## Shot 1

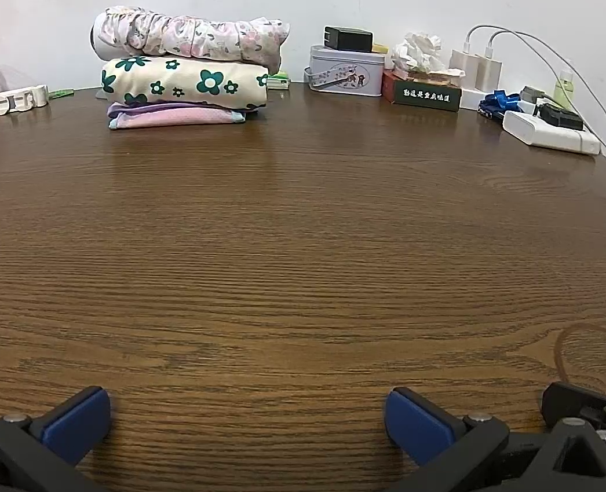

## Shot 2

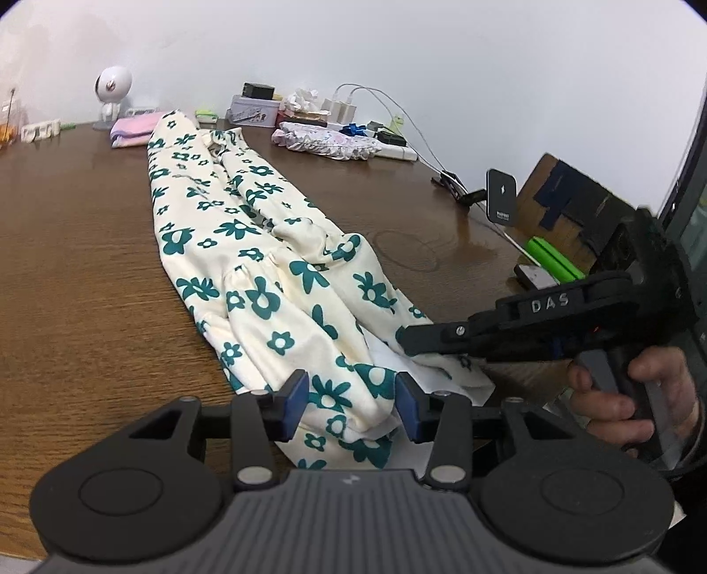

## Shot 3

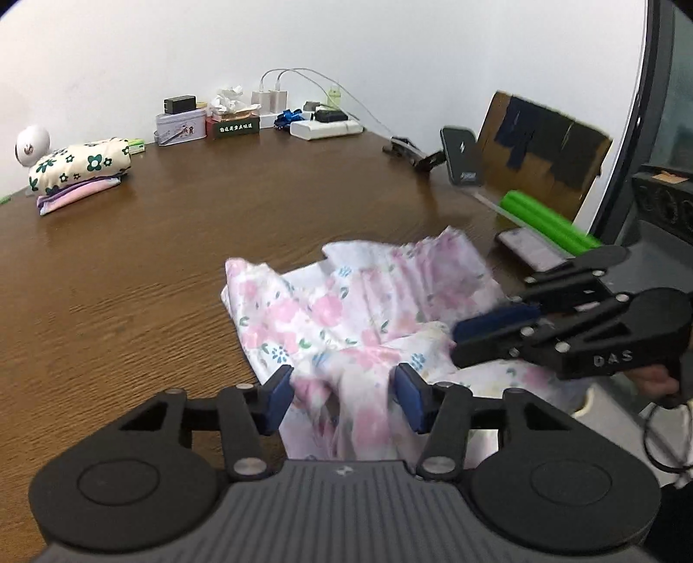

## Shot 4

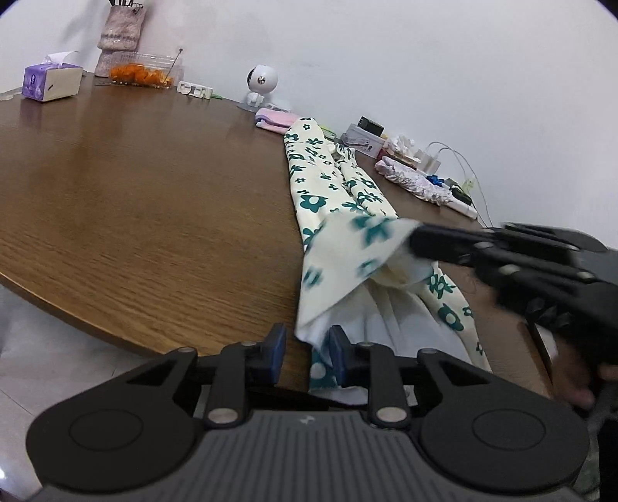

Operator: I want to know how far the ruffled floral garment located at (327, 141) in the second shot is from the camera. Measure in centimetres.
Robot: 54.5 cm.
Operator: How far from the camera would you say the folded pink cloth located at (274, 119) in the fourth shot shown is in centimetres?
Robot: 57.2 cm.
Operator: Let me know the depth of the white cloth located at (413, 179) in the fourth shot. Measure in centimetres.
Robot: 62.0 cm.
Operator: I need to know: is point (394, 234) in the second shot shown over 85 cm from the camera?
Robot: No.
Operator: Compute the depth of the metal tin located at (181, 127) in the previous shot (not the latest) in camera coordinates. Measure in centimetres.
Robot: 54.4 cm.
